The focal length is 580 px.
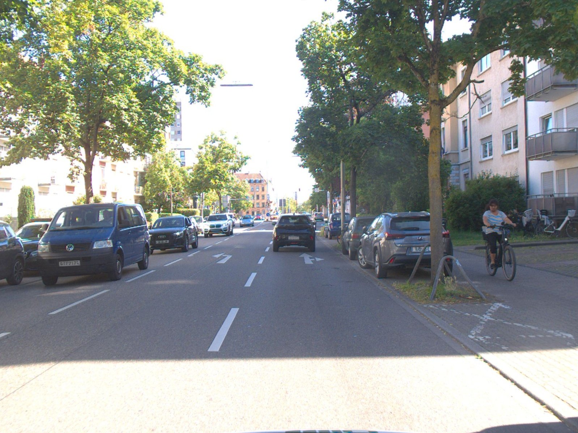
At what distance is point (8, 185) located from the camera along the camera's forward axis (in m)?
41.1

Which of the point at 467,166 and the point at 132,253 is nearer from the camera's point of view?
the point at 132,253

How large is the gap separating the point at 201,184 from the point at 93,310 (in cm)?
4661

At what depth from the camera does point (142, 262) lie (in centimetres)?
1751

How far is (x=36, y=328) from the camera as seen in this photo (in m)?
8.46

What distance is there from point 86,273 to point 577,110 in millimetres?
22438

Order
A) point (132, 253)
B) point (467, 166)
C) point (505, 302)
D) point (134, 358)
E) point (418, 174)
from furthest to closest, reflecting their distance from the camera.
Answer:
1. point (467, 166)
2. point (418, 174)
3. point (132, 253)
4. point (505, 302)
5. point (134, 358)

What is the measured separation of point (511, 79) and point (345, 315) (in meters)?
6.57

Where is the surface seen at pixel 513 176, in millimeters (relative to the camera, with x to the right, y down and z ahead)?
(12127, -2047, 31254)

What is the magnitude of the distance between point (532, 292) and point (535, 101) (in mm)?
22740

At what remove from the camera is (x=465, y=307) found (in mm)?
9367

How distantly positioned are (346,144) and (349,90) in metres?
2.25

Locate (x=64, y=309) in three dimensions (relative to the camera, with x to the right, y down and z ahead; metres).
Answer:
(-3.91, 1.54, 10.26)

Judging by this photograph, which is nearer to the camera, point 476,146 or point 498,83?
point 498,83

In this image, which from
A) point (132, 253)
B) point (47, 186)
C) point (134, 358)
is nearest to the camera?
point (134, 358)

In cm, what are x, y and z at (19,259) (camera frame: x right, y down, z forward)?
(-693, 106, 1517)

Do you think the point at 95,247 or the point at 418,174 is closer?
the point at 95,247

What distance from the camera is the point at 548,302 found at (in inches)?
374

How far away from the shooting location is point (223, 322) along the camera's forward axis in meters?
8.34

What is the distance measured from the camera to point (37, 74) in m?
22.9

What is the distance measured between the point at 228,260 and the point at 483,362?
14092mm

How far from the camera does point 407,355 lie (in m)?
6.51

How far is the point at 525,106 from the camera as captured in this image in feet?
104
